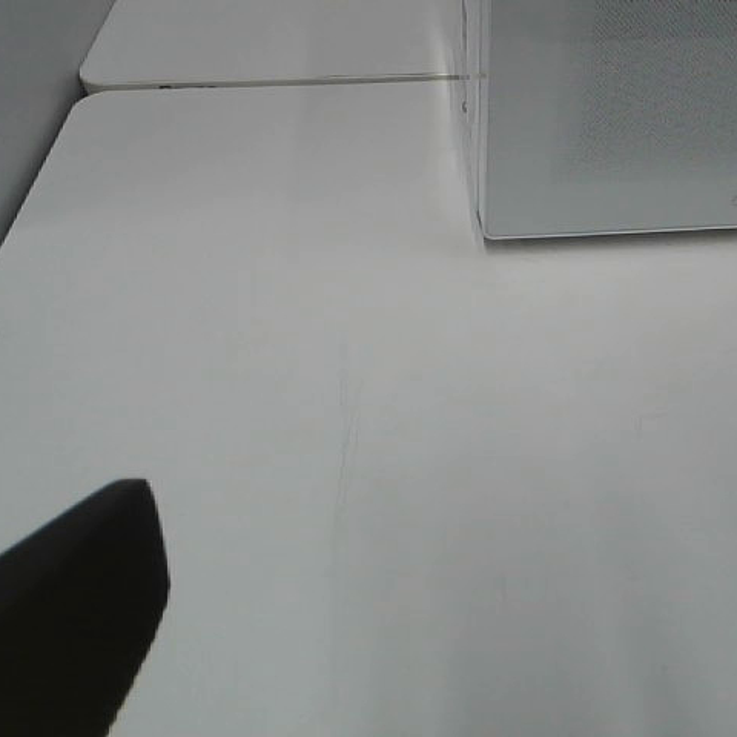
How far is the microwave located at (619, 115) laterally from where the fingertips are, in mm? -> right by 97 mm
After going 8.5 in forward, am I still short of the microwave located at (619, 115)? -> yes
